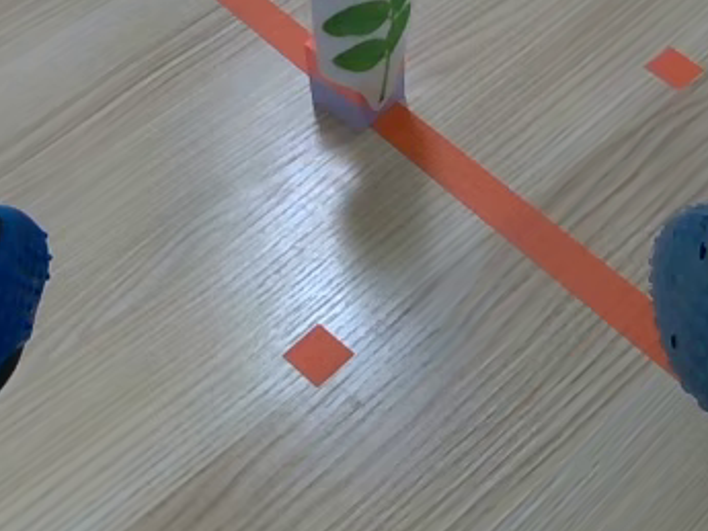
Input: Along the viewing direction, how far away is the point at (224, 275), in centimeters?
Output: 33.3 cm.
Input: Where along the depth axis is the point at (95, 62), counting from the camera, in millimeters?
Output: 392 mm.
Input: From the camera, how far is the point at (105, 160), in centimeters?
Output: 36.3 cm.
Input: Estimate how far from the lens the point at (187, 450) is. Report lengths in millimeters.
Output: 300 mm.
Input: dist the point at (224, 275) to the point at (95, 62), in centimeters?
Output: 14.4 cm.
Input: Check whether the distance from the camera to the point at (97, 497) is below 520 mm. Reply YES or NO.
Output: YES.
